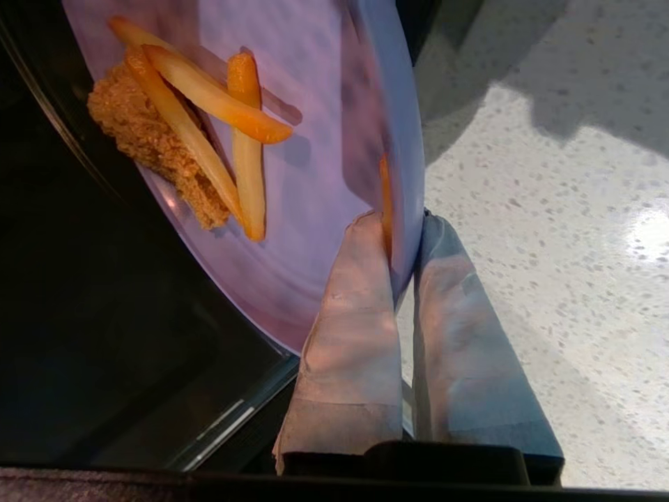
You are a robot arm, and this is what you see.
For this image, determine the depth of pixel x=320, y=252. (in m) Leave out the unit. 0.190
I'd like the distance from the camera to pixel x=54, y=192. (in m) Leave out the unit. 0.325
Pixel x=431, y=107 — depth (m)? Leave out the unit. 0.200
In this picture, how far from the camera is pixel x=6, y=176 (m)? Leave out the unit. 0.316
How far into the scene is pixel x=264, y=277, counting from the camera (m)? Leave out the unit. 0.220
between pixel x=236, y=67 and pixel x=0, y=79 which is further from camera pixel x=0, y=79
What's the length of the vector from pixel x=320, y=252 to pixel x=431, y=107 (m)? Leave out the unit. 0.082
